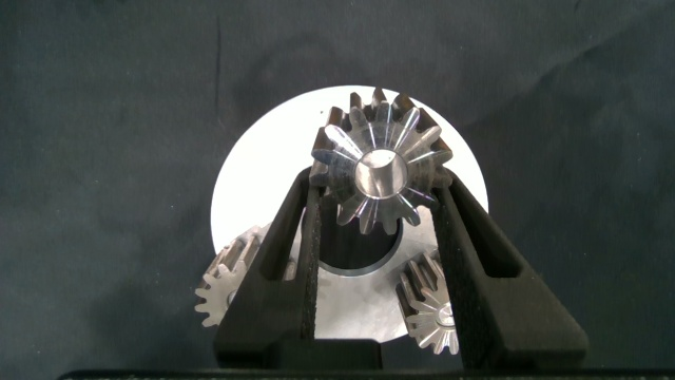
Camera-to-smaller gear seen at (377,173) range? 10.0 cm.
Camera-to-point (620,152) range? 17.3 cm.
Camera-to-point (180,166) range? 16.7 cm.
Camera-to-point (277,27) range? 15.2 cm.
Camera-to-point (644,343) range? 20.5 cm.
